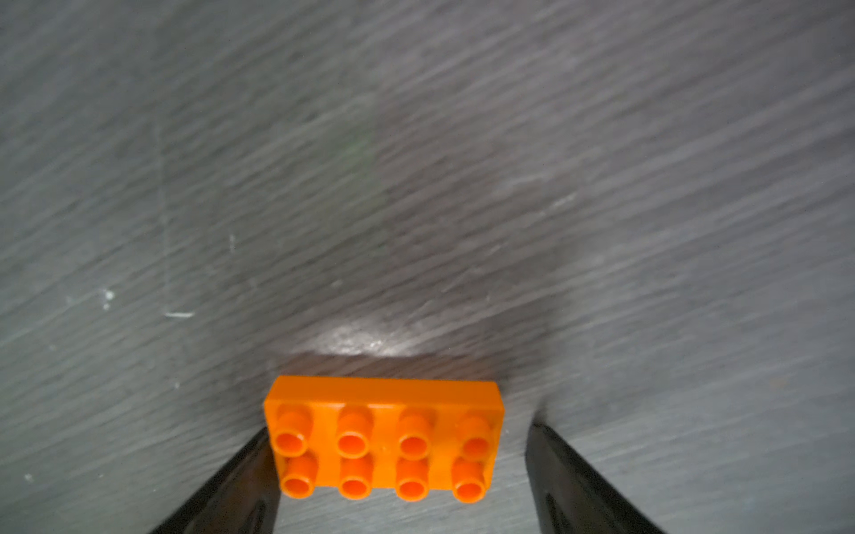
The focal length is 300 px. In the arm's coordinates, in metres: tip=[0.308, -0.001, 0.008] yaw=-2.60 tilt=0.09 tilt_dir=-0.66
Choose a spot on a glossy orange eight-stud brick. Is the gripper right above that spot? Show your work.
Glossy orange eight-stud brick: pixel (384, 439)
Where the gripper would land: (418, 439)
Gap right in the picture ~ -0.009 m
Gap up in the picture ~ 0.014 m
Picture right, in the arm's axes = (cos(yaw), sin(yaw)) = (cos(-2.60), sin(-2.60)) = (-0.857, -0.516)
Picture up, in the arm's axes = (-sin(yaw), cos(yaw)) = (0.516, -0.857)
Move = gap right * picture right + gap up * picture up = -0.009 * (-0.857, -0.516) + 0.014 * (0.516, -0.857) = (0.015, -0.007) m
Goal = tip + move = (0.308, -0.001) + (0.015, -0.007) = (0.323, -0.008) m
Length of the move = sqrt(0.015**2 + (-0.007)**2) = 0.017 m
Lined up (within 0.02 m)? 0.017 < 0.02, so yes
